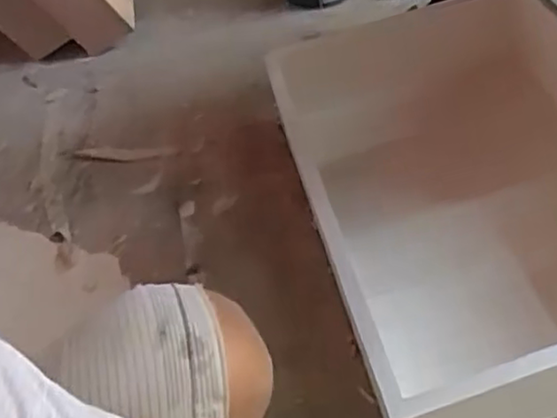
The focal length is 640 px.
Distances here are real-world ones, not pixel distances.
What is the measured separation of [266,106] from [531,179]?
45.1 centimetres

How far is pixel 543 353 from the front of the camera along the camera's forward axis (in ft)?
1.842

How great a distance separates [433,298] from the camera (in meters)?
0.779

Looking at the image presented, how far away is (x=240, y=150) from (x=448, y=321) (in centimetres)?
43.4

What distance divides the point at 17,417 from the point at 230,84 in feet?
3.017

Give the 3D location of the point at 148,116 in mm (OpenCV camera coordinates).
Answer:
(-219, -161, 1102)

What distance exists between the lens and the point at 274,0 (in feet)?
4.360

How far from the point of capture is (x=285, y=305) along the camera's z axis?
0.832 metres

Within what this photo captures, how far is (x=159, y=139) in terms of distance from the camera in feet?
3.486

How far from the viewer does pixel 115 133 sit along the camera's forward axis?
1.083 m

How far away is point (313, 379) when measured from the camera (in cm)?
75.3

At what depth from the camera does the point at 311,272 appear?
0.856 meters

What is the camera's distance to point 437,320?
0.761 meters

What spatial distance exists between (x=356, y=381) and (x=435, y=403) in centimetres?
19.1

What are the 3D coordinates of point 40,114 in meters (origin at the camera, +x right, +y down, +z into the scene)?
(-0.416, -0.171, 1.158)

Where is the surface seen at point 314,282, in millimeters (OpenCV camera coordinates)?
(50, 92, 844)

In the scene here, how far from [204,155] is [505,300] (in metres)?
0.513
